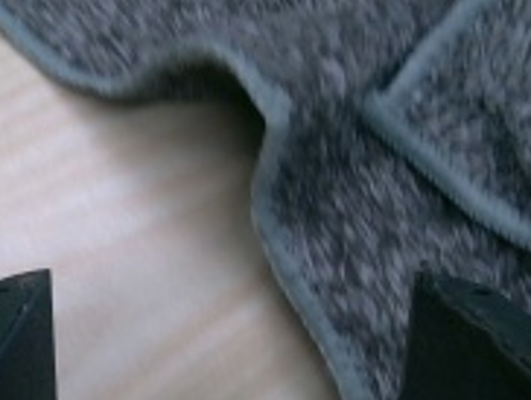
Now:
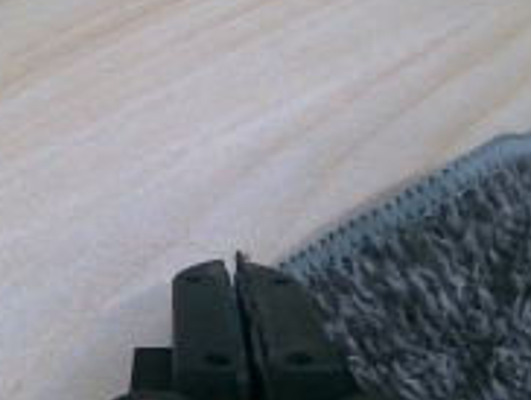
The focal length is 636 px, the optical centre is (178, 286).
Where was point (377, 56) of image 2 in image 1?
out of view
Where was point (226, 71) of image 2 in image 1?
out of view
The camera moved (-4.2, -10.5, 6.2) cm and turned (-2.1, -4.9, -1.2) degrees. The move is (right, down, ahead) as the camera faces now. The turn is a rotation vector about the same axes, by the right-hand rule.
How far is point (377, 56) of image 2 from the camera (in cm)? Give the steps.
Same point in image 1: out of view, so can't triangulate
Depth by eye ≈ 14.4 cm
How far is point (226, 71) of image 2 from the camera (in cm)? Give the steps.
Same point in image 1: out of view, so can't triangulate
Depth by eye ≈ 14.2 cm
